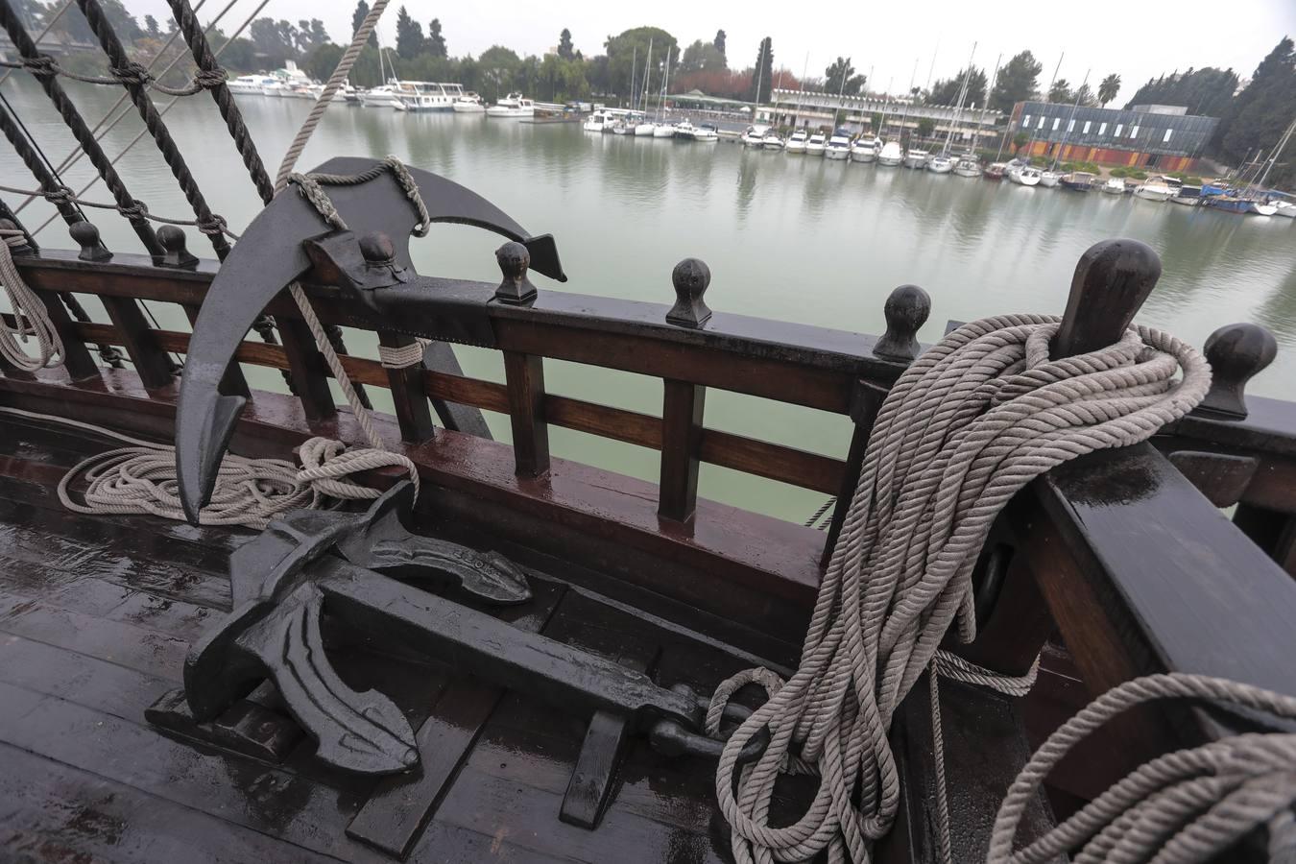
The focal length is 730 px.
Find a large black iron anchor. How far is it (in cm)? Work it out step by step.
Position in the image: (406, 621)
Edge pixels: (230, 612), (740, 718)
Span in pixels = sqrt((740 - 230)**2 + (718 - 612)**2) = 521 px
True span ~ 116.8 cm
Depth = focal length * true span / span in pixels = 730 * 116.8 / 521 = 163.7 cm
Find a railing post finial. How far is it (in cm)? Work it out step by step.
Position in the image: (1236, 367)
Edge pixels: (1214, 415), (1252, 324)
Span in pixels = sqrt((1252 - 1214)**2 + (415 - 324)**2) = 99 px
True span ~ 15.9 cm
Depth = focal length * true span / span in pixels = 730 * 15.9 / 99 = 117.2 cm
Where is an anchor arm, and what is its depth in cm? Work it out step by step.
Position in the image: (284, 267)
Edge pixels: (175, 442), (444, 178)
Span in pixels = sqrt((444 - 175)**2 + (442 - 178)**2) = 377 px
True span ~ 94.4 cm
Depth = focal length * true span / span in pixels = 730 * 94.4 / 377 = 182.8 cm
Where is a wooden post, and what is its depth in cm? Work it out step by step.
Position in the image: (681, 448)
Edge pixels: (677, 521), (684, 381)
Span in pixels = sqrt((684 - 677)**2 + (521 - 381)**2) = 140 px
True span ~ 36.3 cm
Depth = focal length * true span / span in pixels = 730 * 36.3 / 140 = 189.3 cm
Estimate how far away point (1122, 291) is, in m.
1.071
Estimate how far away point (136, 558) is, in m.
2.177
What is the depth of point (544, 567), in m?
2.129
